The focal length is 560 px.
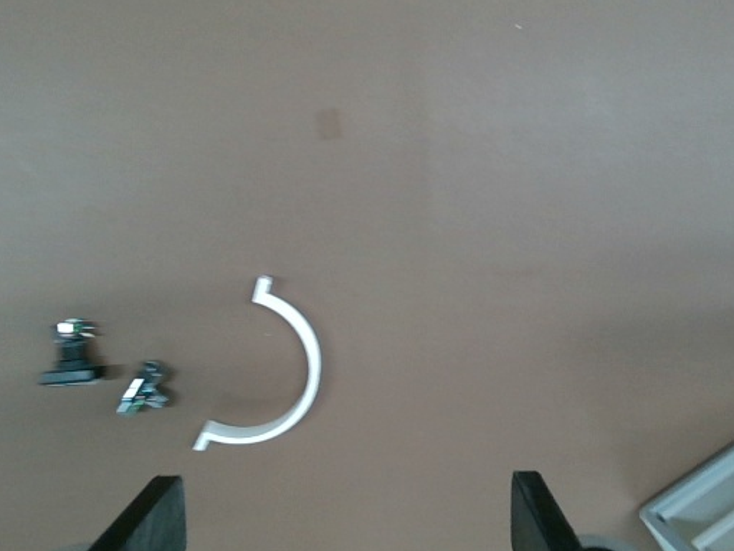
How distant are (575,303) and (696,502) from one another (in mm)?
275

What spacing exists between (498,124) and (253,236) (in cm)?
27.5

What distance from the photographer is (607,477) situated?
0.631m

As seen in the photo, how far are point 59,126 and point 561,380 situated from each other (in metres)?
0.580

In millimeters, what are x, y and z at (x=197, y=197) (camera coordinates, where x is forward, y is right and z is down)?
(561, -170, -78)

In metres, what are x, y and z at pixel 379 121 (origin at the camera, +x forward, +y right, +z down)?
(0.559, 0.012, -0.155)

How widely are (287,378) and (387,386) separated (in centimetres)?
10.8

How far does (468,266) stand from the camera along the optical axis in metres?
0.586

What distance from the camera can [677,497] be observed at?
0.621 meters

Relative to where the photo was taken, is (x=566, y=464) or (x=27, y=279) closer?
(x=27, y=279)

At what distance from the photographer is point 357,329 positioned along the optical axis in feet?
1.936

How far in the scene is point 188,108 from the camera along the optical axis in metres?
0.548

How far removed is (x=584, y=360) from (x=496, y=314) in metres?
0.115

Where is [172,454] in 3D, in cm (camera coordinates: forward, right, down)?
(60.0, -20.8, 19.2)

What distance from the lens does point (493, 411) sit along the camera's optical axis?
61.2 centimetres

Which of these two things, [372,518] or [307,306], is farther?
[372,518]

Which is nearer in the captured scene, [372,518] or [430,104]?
[430,104]

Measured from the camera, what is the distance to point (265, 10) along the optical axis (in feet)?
1.762

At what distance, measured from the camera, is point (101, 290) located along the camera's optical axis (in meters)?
0.570

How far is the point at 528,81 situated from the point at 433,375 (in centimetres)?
32.3

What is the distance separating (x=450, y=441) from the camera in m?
0.615
